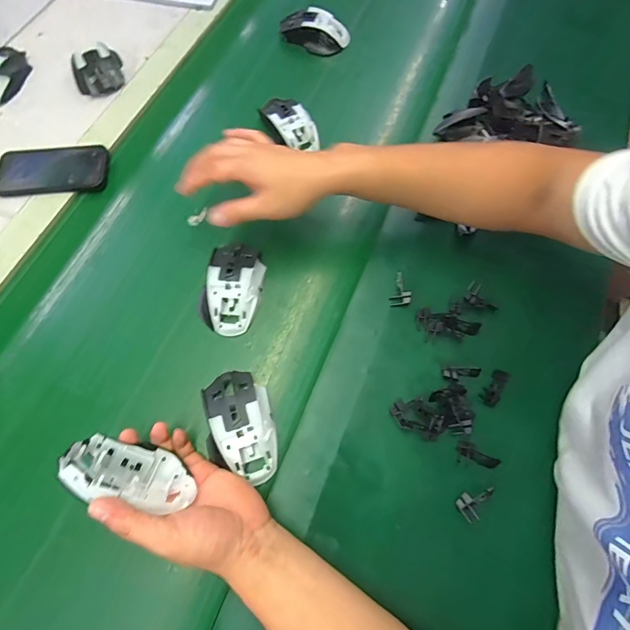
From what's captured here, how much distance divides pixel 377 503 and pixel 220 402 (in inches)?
7.61

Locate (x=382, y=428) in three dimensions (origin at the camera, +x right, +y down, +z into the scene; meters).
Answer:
(0.074, 0.123, 0.437)

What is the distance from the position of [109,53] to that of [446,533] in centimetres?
77.8

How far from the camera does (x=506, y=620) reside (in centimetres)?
39.6

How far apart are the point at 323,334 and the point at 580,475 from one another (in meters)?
0.278

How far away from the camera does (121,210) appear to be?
0.524 m

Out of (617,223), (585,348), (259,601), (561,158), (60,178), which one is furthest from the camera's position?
(60,178)

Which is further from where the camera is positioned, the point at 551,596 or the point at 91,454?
the point at 551,596

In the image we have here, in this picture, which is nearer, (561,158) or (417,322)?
(561,158)

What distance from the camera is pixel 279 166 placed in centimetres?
40.0

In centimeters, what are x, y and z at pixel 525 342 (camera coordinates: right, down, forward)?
(24.3, 3.0, 45.7)

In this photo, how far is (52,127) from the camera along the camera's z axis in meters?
0.555

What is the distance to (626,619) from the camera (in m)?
0.255

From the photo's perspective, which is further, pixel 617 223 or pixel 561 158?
pixel 561 158

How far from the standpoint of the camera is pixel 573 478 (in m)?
0.372

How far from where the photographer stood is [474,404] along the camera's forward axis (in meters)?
0.455

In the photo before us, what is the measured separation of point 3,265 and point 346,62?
22.67 inches

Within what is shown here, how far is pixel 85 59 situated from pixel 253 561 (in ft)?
2.266

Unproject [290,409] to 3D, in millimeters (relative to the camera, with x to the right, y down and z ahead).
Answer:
(-28, 105, 446)

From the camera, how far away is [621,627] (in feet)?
0.840

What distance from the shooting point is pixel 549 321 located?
1.480 feet

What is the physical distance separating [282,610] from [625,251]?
404 mm

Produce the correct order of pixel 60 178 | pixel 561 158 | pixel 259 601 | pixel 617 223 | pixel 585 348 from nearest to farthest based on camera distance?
pixel 617 223
pixel 259 601
pixel 561 158
pixel 585 348
pixel 60 178
